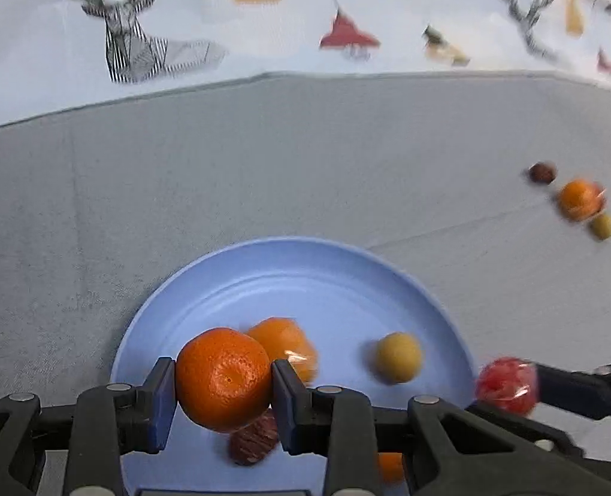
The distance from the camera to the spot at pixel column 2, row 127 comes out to 313 mm.
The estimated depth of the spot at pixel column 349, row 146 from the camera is 364 mm.
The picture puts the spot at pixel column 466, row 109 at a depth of 444 mm.
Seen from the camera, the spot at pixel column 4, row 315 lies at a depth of 216 mm.
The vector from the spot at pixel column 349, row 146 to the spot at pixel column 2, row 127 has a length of 302 mm.
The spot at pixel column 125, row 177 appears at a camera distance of 300 mm.
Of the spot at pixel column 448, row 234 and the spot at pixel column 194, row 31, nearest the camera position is the spot at pixel column 448, row 234.
